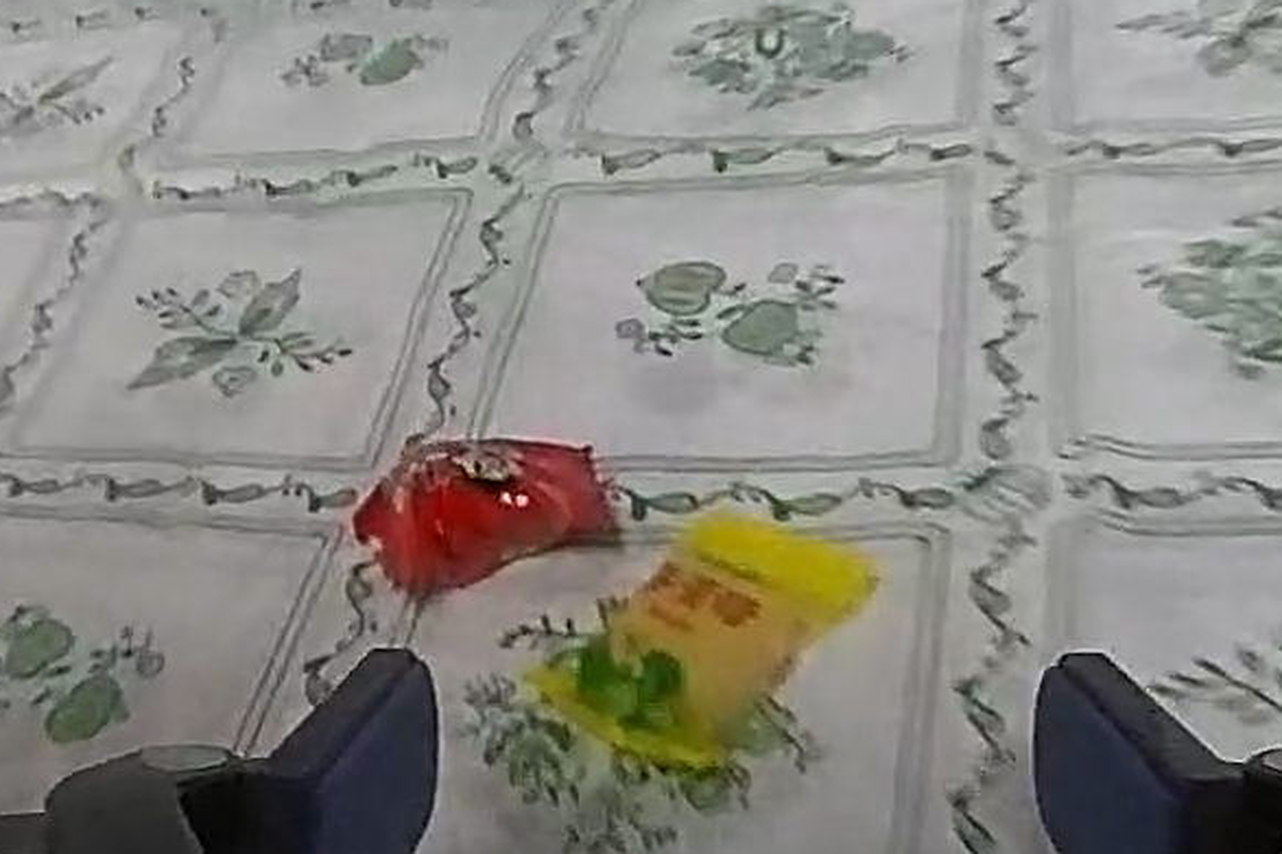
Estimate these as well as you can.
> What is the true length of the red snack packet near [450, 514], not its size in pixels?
3.9 centimeters
